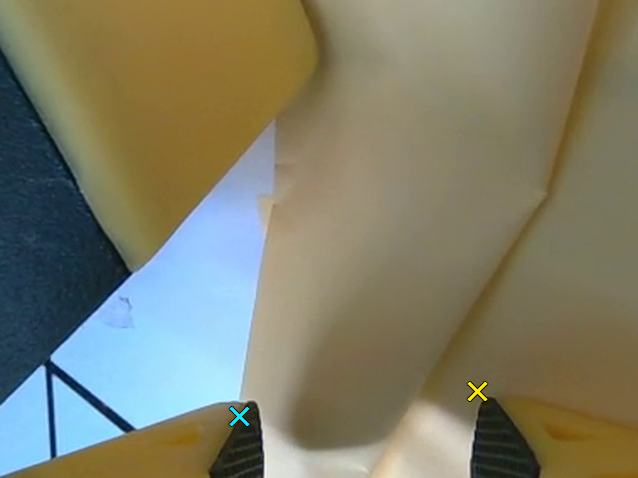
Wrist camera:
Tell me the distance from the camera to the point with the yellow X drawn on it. 94 millimeters
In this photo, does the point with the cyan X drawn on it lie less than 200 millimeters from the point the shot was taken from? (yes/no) yes
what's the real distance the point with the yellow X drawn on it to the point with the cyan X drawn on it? 33 millimeters
